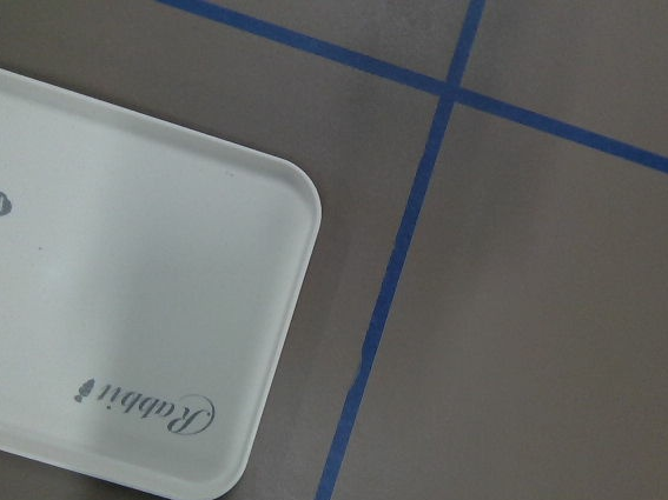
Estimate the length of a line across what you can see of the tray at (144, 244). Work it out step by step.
True size ≈ 22.9 cm
Opposite edges: (48, 462), (154, 118)
Size in pixels = √((154 - 48)² + (462 - 118)²) = 360 px
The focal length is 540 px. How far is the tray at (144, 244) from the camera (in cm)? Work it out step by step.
Distance = focal length · true size / size in pixels = 540 · 22.9 / 360 = 34.4 cm
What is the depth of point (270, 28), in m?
0.35
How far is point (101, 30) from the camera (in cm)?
35.0
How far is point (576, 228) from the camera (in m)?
0.37
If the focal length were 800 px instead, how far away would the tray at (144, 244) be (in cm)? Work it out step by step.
Distance = focal length · true size / size in pixels = 800 · 22.9 / 360 = 50.9 cm
